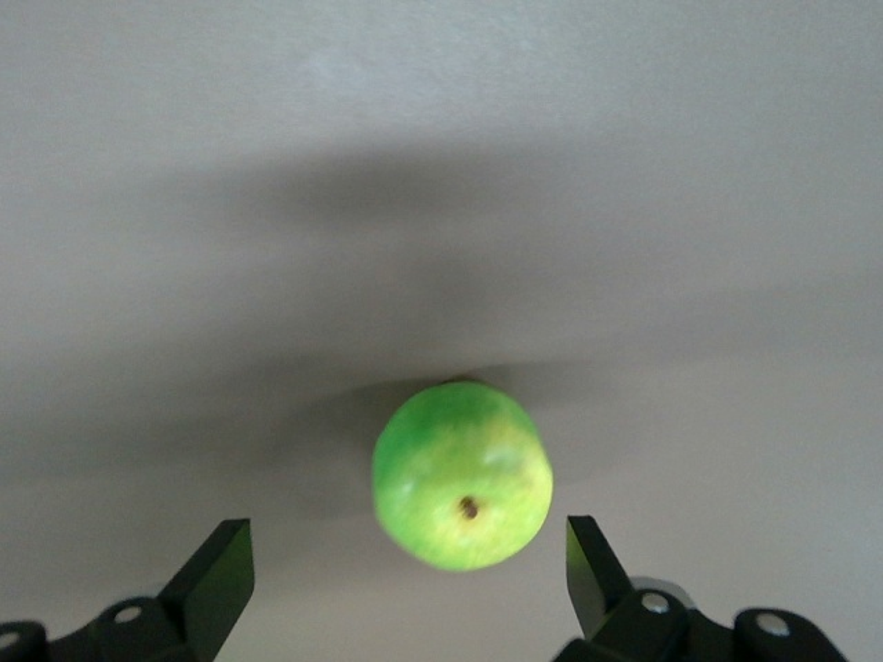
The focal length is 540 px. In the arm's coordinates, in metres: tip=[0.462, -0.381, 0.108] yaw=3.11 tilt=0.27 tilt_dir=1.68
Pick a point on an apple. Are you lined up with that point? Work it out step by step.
Apple: pixel (461, 469)
Where the gripper would land: (412, 366)
Error right in the image ≈ 0.021 m
Error up in the image ≈ -0.019 m
Image right, in the arm's axes = (cos(yaw), sin(yaw)) = (cos(3.11), sin(3.11)) = (-1.000, 0.032)
Image up, in the arm's axes = (-sin(yaw), cos(yaw)) = (-0.032, -1.000)
Move = error right × image right + error up × image up = 0.021 × (-1.000, 0.032) + (-0.019) × (-0.032, -1.000) = (-0.020, 0.020) m
Target = tip + move = (0.462, -0.381) + (-0.020, 0.020) = (0.442, -0.361) m
Distance to move = √((-0.020)² + 0.020²) = 0.028 m
Lined up (within 0.02 m)? 0.028 ≥ 0.02, so no
